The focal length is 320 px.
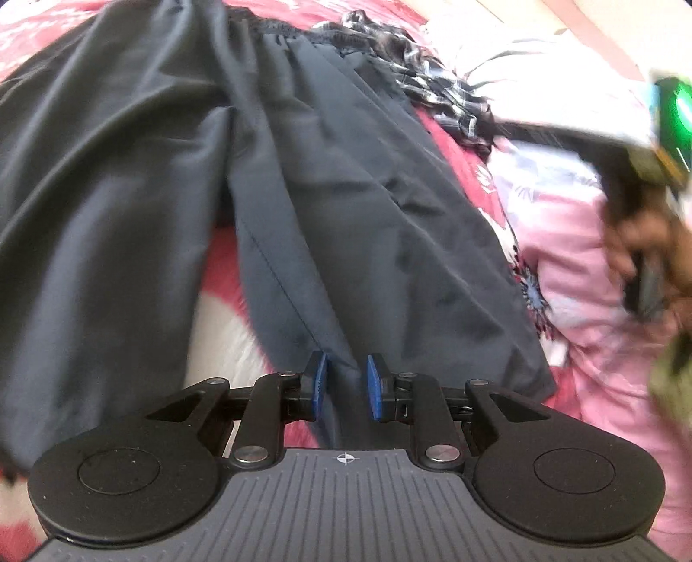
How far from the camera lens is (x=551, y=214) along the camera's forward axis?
33.7cm

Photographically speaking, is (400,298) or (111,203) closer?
(111,203)

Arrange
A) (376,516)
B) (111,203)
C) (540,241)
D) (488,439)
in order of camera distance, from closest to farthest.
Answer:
(376,516) → (488,439) → (111,203) → (540,241)

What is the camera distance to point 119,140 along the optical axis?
4.56 inches

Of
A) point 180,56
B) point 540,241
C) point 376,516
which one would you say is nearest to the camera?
point 376,516

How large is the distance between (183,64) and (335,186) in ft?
0.423

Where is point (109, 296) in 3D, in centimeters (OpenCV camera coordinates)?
(-9.7, 0.5, 10.5)

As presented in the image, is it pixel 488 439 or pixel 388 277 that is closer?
pixel 488 439

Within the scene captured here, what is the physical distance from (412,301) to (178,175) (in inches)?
5.34

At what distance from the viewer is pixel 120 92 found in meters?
0.127

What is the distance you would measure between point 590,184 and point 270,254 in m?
0.383

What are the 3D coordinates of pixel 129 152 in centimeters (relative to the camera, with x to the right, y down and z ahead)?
(-10.7, -6.4, 12.2)

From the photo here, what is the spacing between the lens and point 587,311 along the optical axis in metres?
0.298

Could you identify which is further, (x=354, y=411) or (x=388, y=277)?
(x=388, y=277)

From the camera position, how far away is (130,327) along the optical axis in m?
0.110

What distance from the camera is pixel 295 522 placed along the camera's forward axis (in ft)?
0.136

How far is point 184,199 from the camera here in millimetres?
133

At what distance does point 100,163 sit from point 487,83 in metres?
0.627

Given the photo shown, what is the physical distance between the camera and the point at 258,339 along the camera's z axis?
0.138m

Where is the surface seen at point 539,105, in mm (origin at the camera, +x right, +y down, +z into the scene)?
(292, -273, 377)

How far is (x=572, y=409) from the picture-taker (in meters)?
0.296

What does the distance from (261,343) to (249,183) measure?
0.245 ft

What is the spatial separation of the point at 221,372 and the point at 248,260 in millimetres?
52
